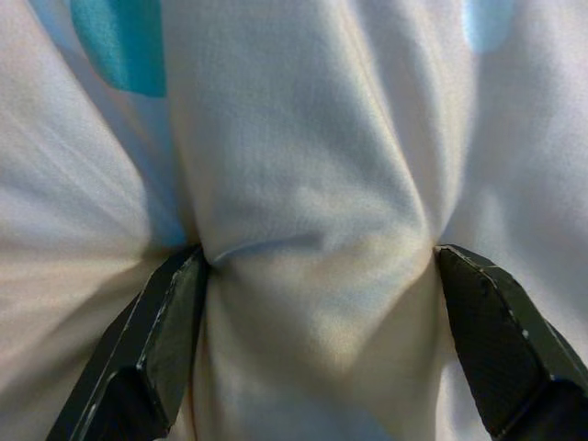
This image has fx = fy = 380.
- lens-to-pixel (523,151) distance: 9.3 cm
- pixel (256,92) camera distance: 7.2 cm
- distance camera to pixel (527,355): 6.8 cm
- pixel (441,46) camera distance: 8.3 cm
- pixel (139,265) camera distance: 9.3 cm
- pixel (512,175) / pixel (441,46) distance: 3.8 cm
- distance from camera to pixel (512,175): 9.5 cm
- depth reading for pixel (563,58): 8.6 cm
